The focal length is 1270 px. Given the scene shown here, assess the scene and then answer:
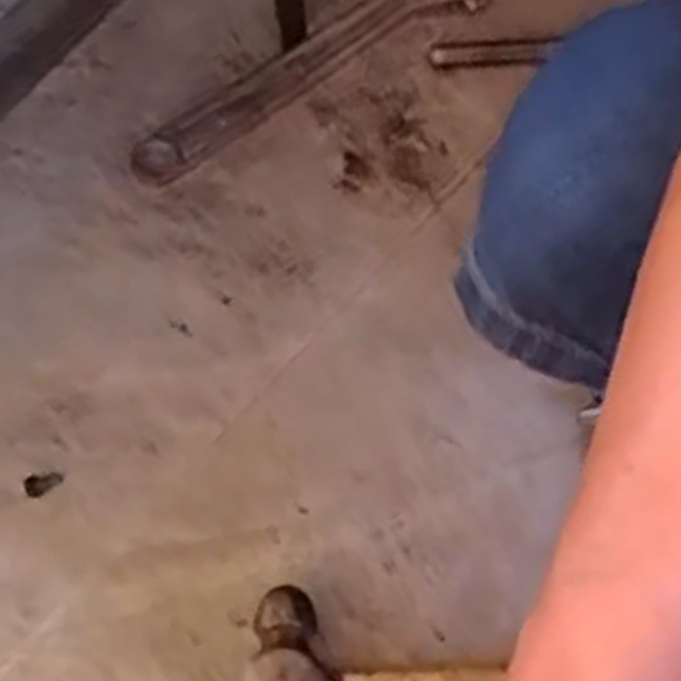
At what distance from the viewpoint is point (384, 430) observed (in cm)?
68.5

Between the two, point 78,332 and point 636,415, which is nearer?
point 636,415

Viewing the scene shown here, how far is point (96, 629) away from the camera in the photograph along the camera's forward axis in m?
0.631

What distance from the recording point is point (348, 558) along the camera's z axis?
25.45 inches

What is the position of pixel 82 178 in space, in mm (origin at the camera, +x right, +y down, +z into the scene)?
(-149, -94, 745)

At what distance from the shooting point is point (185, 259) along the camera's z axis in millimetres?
725

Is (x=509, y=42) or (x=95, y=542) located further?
(x=509, y=42)

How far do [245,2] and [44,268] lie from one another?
233 mm

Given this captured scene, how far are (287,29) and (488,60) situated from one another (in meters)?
0.125

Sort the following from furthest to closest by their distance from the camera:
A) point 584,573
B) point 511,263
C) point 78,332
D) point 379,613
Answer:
point 78,332
point 379,613
point 511,263
point 584,573

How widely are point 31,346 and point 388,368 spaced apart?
0.638ft

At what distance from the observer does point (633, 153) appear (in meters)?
0.390

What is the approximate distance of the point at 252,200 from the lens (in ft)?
2.447

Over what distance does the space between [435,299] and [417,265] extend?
24 millimetres

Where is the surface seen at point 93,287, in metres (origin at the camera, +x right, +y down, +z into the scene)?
(-0.137, -0.030, 0.714)

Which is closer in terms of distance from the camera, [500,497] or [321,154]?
[500,497]

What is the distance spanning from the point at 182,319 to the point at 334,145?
146mm

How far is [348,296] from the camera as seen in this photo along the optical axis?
71.7 cm

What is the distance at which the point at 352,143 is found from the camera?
75.9 cm

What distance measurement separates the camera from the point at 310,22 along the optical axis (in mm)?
790

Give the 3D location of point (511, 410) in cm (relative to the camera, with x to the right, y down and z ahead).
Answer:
(9.3, 3.8, 68.3)

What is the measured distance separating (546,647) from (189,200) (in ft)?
1.612

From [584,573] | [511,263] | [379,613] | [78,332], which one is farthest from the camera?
[78,332]
